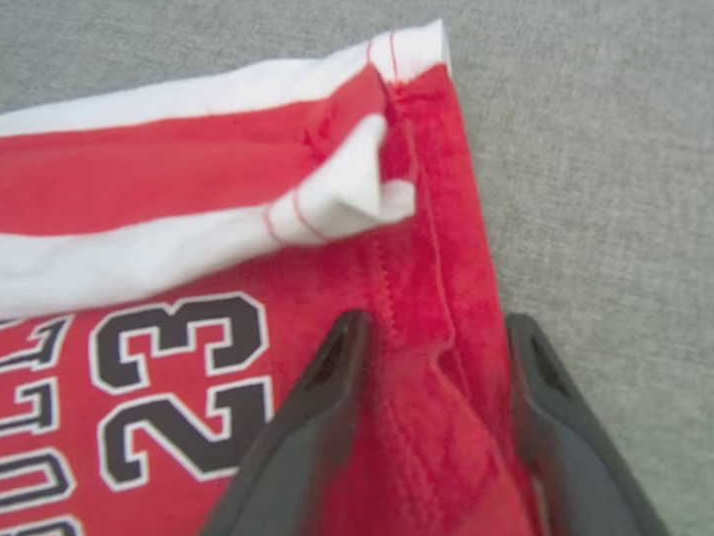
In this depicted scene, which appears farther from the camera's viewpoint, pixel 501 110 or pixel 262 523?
pixel 501 110

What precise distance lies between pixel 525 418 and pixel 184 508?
59mm

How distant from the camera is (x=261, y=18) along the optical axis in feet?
0.461

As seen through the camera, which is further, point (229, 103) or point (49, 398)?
point (229, 103)

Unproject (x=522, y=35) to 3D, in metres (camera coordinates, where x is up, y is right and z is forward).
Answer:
(0.059, 0.042, 0.121)

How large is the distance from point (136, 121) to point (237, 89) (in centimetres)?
2.2

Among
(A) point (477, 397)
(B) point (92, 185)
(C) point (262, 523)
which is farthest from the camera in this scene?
(B) point (92, 185)

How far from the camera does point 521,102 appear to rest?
0.113 meters

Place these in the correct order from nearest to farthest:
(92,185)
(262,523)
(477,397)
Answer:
(262,523), (477,397), (92,185)

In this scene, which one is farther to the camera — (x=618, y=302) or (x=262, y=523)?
(x=618, y=302)

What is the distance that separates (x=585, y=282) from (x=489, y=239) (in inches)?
0.85

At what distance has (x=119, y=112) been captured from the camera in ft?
0.388

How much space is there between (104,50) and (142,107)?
1.64 inches

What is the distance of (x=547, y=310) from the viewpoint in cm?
9.2

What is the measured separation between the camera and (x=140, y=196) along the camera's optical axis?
103 mm

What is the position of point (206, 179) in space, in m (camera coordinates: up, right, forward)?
(0.017, -0.029, 0.103)

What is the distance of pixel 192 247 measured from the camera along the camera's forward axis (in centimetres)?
9.2

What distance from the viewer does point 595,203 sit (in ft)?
0.324

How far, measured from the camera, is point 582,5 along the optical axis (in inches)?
4.84

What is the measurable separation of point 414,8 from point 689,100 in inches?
2.91

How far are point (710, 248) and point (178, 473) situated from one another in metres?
0.110

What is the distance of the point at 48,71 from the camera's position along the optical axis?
0.481 feet

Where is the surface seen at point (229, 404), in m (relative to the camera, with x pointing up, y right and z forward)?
(-0.025, -0.023, 0.091)
